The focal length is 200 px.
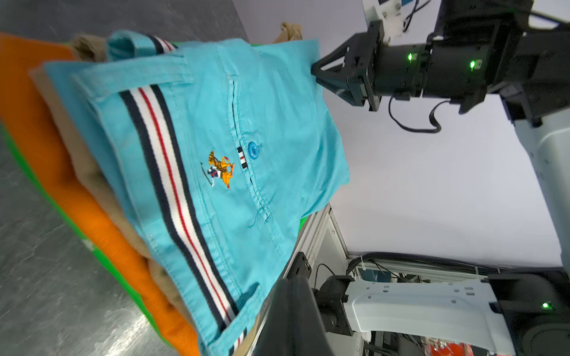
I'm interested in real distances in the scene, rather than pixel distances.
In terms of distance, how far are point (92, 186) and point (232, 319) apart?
122mm

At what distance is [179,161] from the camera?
126 mm

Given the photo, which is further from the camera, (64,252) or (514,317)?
(514,317)

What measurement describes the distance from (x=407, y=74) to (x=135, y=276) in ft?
1.01

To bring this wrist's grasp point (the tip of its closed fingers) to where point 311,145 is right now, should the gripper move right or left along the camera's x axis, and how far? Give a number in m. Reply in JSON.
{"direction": "right", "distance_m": 0.040}

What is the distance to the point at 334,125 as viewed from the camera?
359 mm

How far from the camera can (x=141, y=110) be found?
0.11 meters

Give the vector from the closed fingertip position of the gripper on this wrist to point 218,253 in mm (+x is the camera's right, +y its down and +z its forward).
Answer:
(-51, 4, 55)

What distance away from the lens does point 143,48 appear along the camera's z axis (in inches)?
4.35

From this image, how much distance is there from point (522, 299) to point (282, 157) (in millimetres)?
289

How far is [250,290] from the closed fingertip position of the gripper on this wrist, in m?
0.09

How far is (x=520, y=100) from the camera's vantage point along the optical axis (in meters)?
0.21

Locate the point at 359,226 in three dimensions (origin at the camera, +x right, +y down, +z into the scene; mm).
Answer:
(237, 155, 647)

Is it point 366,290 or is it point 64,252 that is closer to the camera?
point 64,252

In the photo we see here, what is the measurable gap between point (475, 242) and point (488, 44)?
50.9 cm

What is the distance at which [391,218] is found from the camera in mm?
574

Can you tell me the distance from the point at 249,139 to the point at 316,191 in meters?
0.16

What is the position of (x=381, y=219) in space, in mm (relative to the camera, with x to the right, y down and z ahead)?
(284, 122, 591)

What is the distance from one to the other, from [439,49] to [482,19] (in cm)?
3.4

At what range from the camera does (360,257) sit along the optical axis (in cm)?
70.1

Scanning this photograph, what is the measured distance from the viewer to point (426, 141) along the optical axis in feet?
1.41

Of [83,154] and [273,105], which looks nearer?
[83,154]

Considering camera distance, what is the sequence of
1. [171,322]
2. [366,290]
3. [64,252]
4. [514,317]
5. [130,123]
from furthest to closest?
[366,290] → [514,317] → [64,252] → [171,322] → [130,123]

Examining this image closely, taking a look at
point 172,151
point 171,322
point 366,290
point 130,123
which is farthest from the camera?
point 366,290

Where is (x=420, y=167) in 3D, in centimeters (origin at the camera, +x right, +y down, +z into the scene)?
(31.4, -1.7, 46.5)

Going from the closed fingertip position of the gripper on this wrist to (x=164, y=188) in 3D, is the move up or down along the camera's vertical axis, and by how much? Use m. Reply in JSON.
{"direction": "up", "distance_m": 0.043}

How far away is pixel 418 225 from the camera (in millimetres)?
547
